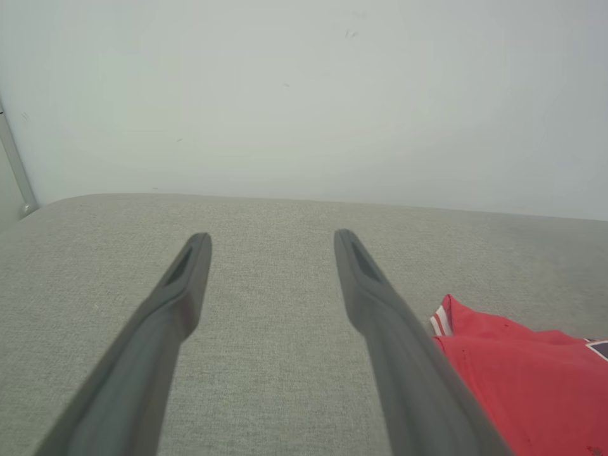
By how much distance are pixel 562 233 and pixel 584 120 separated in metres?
0.33

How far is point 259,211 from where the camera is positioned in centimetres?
46.3

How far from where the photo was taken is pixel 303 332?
0.893 feet

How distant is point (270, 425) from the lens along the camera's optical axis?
208 mm

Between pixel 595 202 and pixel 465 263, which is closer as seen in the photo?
pixel 465 263

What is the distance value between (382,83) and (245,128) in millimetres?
279

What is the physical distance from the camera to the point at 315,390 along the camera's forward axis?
9.10 inches

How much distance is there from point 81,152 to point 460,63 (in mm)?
782

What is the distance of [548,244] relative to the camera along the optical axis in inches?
17.67

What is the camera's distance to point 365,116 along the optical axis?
615 mm

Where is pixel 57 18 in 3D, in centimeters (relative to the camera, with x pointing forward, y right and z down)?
(49.4, -43.3, -36.9)

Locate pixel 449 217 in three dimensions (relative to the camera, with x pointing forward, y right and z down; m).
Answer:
(0.499, 0.228, -0.017)

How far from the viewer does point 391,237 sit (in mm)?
420

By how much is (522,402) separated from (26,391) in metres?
0.34

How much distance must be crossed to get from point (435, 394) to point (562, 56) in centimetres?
78.3

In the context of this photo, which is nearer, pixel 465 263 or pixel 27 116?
pixel 465 263

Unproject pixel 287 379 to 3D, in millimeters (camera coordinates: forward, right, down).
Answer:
(236, -13, 114)

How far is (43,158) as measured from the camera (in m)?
0.63

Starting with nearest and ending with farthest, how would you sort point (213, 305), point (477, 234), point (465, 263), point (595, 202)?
point (213, 305)
point (465, 263)
point (477, 234)
point (595, 202)

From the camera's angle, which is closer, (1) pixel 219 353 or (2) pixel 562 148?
(1) pixel 219 353

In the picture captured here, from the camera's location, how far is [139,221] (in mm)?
409

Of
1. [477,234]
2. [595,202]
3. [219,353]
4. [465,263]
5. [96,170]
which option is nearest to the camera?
[219,353]

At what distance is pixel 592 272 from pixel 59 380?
1.868ft
